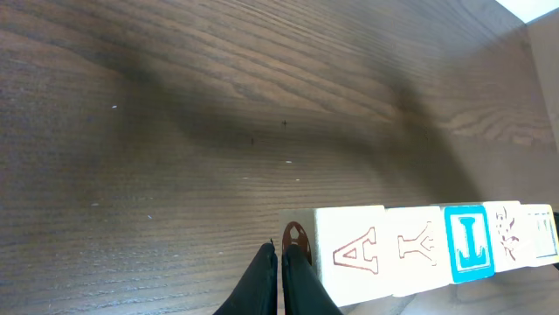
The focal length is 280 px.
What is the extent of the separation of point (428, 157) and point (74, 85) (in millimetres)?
386

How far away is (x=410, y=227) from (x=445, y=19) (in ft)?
1.71

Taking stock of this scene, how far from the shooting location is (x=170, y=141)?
201 millimetres

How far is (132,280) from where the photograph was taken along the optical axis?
17.3cm

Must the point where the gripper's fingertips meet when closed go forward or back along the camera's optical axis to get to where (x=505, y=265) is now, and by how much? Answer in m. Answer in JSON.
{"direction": "forward", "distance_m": 0.042}

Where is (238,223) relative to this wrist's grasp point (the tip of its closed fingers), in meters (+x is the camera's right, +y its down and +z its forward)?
(-0.032, 0.016, 0.122)

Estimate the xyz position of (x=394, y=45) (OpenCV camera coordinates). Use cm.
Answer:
(15.3, -15.3, 38.5)

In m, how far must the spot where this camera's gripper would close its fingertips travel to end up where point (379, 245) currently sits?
0.04

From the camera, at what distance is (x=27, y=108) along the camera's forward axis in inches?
6.35

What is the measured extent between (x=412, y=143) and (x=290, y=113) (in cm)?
19.0

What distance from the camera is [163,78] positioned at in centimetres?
20.7

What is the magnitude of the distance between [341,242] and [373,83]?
0.29m

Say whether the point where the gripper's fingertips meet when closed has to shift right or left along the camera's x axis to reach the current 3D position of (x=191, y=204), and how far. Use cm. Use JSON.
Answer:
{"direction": "left", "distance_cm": 6.3}

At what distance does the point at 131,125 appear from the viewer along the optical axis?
0.621ft

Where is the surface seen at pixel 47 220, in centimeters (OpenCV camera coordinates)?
(-13.1, 3.5, 15.7)

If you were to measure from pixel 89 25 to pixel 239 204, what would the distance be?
0.16 meters

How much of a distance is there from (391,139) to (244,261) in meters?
0.23

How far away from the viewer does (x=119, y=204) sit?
17.7 cm

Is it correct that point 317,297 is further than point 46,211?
No

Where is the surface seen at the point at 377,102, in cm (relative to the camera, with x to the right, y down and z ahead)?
(11.5, -6.6, 34.0)

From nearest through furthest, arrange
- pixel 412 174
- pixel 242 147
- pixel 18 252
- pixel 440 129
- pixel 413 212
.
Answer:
1. pixel 413 212
2. pixel 18 252
3. pixel 242 147
4. pixel 412 174
5. pixel 440 129

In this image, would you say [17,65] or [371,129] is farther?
[371,129]

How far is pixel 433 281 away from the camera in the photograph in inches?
4.41

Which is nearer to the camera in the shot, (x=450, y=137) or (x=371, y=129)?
(x=371, y=129)

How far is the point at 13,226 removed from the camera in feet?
0.49

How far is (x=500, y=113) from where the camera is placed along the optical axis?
0.55 metres

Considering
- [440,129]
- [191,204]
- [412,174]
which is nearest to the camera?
[191,204]
